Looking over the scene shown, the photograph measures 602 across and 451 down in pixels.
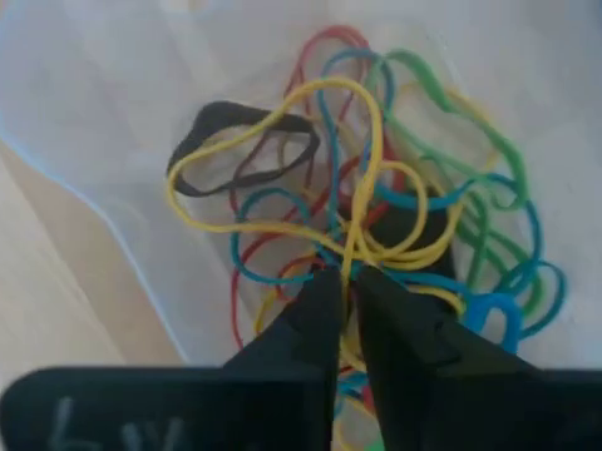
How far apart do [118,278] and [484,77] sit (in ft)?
0.554

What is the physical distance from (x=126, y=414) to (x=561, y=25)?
202 millimetres

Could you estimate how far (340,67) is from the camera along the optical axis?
161mm

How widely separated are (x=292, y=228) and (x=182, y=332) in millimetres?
64

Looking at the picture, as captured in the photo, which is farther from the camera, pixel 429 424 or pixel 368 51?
pixel 368 51

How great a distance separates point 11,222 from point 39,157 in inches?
1.11

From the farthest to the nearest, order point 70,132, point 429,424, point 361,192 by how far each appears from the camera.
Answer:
1. point 70,132
2. point 361,192
3. point 429,424

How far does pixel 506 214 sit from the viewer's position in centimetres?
16.1

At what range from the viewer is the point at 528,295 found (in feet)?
0.538

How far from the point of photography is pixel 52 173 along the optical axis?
0.160m

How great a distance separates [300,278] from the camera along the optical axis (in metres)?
0.150

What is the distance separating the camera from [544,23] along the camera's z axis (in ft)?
0.537

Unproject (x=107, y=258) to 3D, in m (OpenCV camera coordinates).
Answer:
(-0.078, 0.013, 0.162)

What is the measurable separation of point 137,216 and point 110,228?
1.2 centimetres

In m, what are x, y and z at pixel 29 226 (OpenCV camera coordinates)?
(-0.108, 0.000, 0.161)

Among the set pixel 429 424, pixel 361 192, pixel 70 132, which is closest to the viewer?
pixel 429 424

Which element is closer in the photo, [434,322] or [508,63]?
[434,322]

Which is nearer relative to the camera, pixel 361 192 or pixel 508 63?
pixel 361 192

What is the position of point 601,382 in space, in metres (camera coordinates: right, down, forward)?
(0.026, 0.013, 0.034)

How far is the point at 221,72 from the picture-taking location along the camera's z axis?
16.0 centimetres

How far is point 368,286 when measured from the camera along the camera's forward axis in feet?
0.299

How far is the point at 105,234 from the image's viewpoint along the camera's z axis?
6.37 inches
